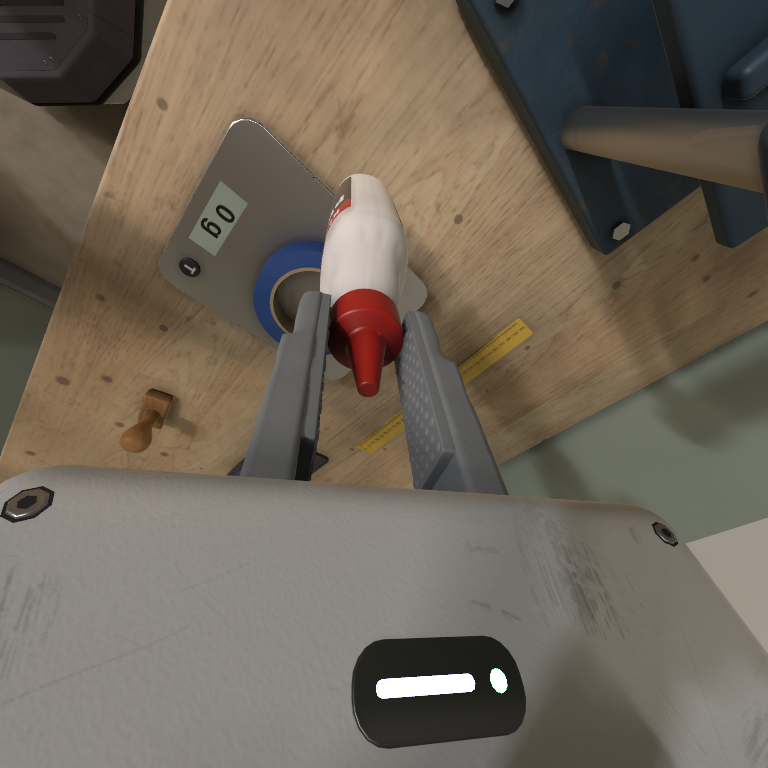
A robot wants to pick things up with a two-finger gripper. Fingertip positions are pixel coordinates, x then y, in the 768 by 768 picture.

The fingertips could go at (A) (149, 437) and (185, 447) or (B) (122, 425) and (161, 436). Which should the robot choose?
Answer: B

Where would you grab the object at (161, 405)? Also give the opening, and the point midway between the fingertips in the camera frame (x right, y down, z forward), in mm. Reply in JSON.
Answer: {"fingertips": [[117, 423], [165, 437]], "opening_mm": 53, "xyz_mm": [-303, 58, 400]}

